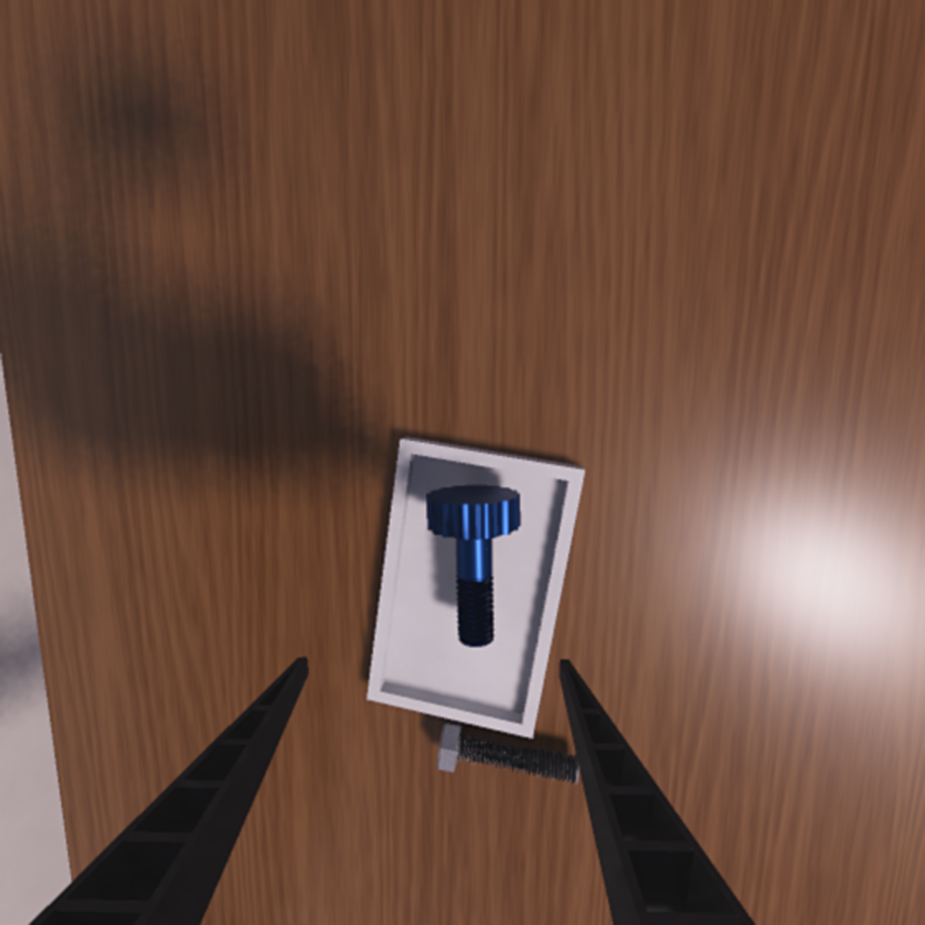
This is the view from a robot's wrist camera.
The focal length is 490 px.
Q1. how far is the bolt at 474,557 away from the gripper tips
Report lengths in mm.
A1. 63 millimetres

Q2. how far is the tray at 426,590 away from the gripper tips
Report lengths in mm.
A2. 93 millimetres

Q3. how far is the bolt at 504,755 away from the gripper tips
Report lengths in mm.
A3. 121 millimetres

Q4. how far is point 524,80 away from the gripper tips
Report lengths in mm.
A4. 217 millimetres

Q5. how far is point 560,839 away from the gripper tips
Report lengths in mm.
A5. 177 millimetres

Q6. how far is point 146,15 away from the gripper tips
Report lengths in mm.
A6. 288 millimetres

